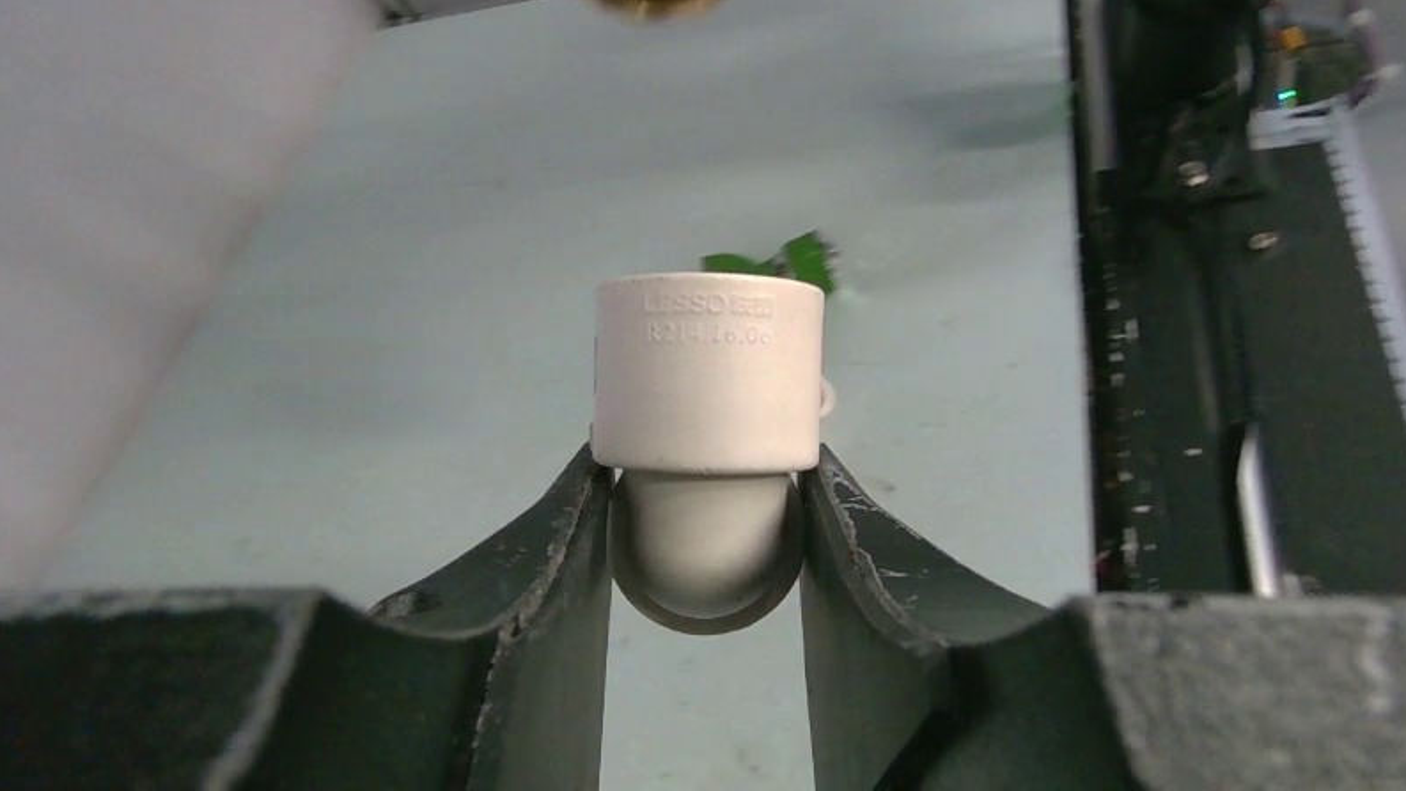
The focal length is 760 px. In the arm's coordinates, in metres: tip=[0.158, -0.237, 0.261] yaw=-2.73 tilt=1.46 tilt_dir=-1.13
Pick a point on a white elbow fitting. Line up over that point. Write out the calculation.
White elbow fitting: pixel (711, 391)
Spot straight below the gripper: (712, 457)
Error right in the picture ≈ 0.013 m
Error up in the picture ≈ -0.009 m (measured in the arm's xy plane; from this camera angle, the point appears above the landing spot)
Picture right, in the arm's axes = (cos(yaw), sin(yaw)) = (cos(-2.73), sin(-2.73)) = (-0.916, -0.400)
Picture up, in the arm's axes = (-sin(yaw), cos(yaw)) = (0.400, -0.916)
Move = error right × picture right + error up × picture up = 0.013 × (-0.916, -0.400) + (-0.009) × (0.400, -0.916) = (-0.016, 0.003) m
Target = tip + move = (0.158, -0.237) + (-0.016, 0.003) = (0.142, -0.234) m
Distance to move = √((-0.016)² + 0.003²) = 0.016 m
Lined up before the move (within 0.02 m)? 0.016 < 0.02, so yes
